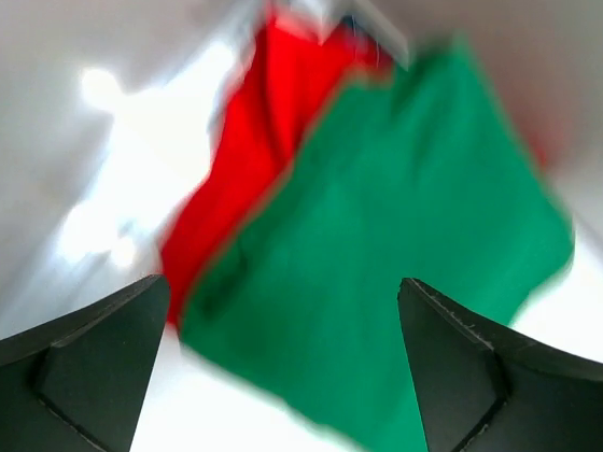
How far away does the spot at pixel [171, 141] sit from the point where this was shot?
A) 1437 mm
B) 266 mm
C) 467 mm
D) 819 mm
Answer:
B)
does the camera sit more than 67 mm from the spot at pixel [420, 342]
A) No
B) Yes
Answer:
B)
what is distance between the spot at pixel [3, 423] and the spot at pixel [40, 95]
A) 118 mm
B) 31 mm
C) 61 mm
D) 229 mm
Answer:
D)
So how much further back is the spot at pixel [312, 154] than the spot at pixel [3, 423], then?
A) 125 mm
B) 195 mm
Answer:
B)
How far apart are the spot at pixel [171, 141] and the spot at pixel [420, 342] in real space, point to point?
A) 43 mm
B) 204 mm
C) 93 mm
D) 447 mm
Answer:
B)
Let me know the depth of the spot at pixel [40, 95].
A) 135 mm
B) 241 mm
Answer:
B)
